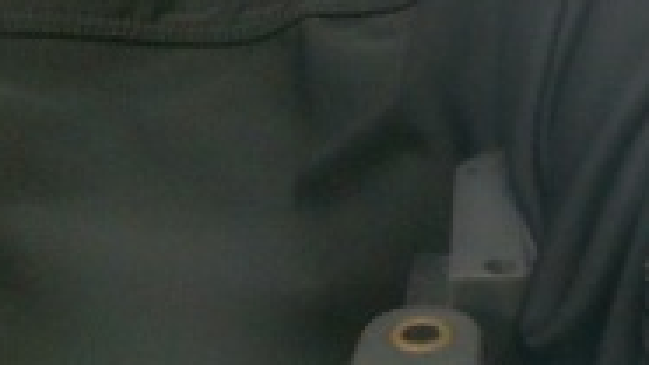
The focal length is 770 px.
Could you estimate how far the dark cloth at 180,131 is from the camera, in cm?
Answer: 16.8cm.
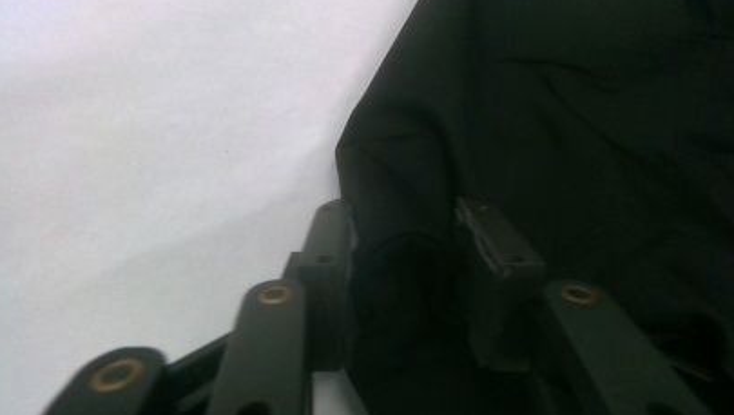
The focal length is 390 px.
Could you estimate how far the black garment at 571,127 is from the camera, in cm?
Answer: 13.4cm.
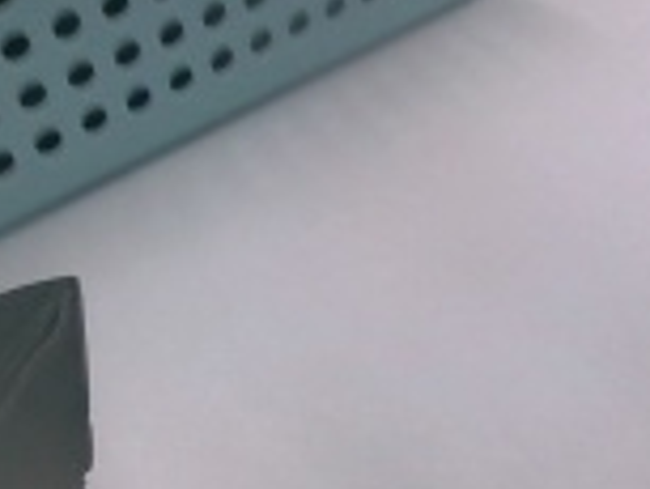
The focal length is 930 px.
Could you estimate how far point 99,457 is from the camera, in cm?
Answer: 21.2cm.
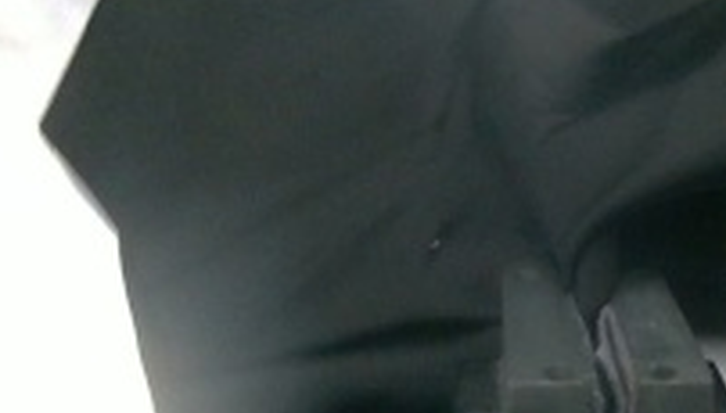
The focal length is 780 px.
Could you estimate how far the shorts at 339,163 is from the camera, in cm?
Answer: 16.5cm.
